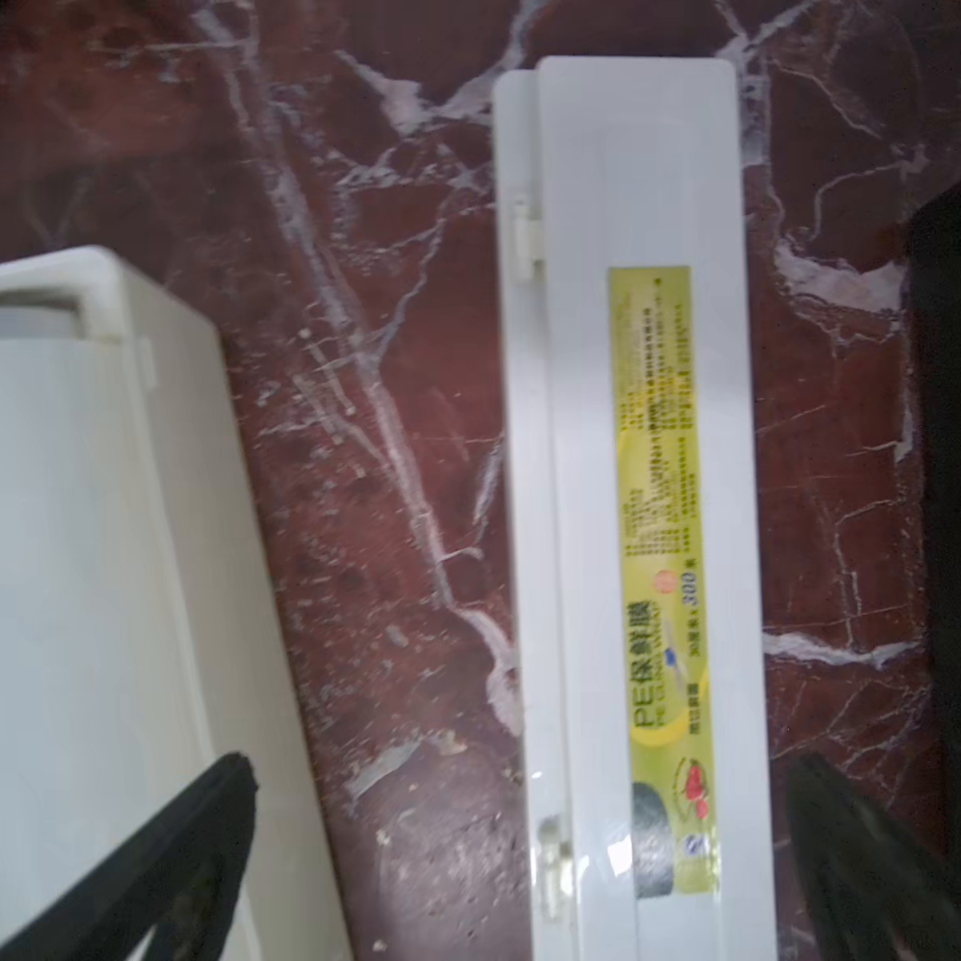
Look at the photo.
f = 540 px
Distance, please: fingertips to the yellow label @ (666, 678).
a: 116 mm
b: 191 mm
a
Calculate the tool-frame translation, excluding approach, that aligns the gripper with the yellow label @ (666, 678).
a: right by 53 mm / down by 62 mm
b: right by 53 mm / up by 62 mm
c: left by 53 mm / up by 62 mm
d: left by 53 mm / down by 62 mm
a
